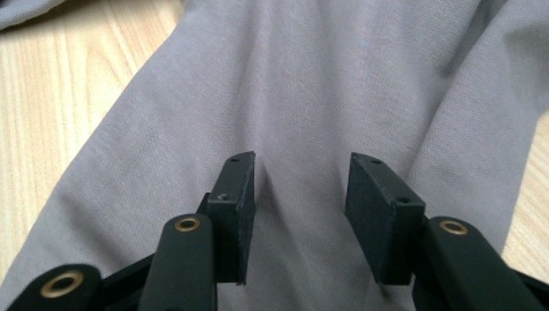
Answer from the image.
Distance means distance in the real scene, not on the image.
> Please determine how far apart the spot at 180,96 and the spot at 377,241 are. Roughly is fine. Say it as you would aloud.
one hundred one millimetres
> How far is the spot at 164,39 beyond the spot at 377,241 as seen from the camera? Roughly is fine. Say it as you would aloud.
seventy-two millimetres
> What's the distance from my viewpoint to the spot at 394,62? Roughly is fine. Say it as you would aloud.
one hundred thirty-five millimetres
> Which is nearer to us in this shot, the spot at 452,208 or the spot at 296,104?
the spot at 452,208
